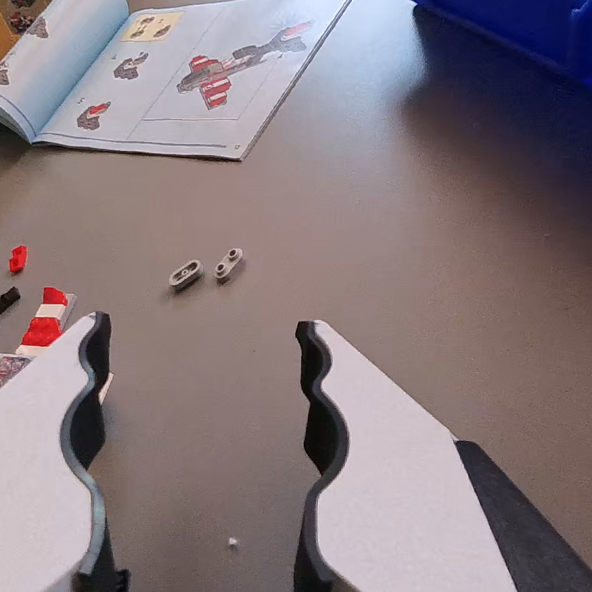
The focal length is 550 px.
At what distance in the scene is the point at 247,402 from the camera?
0.624ft

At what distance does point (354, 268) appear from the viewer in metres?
0.210

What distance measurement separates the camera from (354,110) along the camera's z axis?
264 millimetres

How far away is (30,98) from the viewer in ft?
1.205

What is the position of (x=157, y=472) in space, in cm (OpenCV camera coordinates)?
(-5.1, 6.5, 18.5)

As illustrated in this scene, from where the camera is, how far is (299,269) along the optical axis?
0.219m

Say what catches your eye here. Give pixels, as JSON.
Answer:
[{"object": "plane", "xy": [48, 321]}]

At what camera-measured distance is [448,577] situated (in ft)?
0.233

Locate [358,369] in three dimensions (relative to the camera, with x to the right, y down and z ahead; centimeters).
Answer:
(1.2, 1.6, 11.5)

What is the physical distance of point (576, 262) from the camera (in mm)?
182

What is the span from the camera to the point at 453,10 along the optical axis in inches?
8.96
